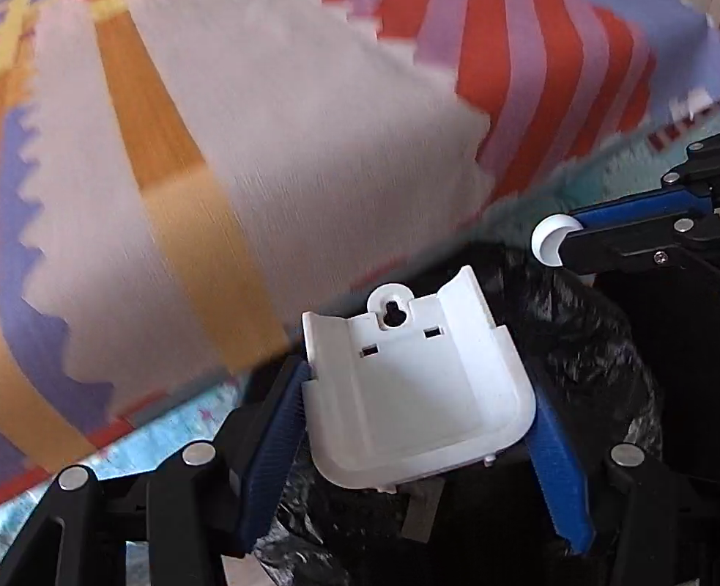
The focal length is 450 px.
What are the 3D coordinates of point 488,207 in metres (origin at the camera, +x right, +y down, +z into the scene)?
(0.057, -0.038, 0.193)

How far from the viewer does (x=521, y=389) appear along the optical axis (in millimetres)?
100

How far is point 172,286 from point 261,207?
0.04 meters

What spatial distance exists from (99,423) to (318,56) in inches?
6.77

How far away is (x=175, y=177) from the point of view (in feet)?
0.45

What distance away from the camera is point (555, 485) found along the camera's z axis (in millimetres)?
79

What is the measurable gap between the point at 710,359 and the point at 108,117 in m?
0.43

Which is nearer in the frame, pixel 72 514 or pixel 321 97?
pixel 72 514

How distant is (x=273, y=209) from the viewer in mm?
141

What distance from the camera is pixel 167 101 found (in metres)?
0.16

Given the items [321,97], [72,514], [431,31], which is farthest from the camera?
[431,31]

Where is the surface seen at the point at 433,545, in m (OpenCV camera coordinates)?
(0.051, 0.194, 0.302)

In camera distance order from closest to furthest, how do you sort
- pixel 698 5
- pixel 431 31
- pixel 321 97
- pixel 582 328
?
1. pixel 321 97
2. pixel 431 31
3. pixel 582 328
4. pixel 698 5

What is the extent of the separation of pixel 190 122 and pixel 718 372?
0.39 m

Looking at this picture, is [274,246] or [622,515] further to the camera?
[274,246]

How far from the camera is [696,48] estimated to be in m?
0.25

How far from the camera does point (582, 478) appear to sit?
69 mm

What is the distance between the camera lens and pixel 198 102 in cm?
16.1

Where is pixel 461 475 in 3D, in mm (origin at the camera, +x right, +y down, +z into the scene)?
(78, 147, 333)

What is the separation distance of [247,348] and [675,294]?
365 mm

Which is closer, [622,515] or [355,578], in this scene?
[622,515]

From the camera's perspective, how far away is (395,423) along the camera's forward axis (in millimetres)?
110

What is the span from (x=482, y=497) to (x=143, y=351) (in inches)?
11.34
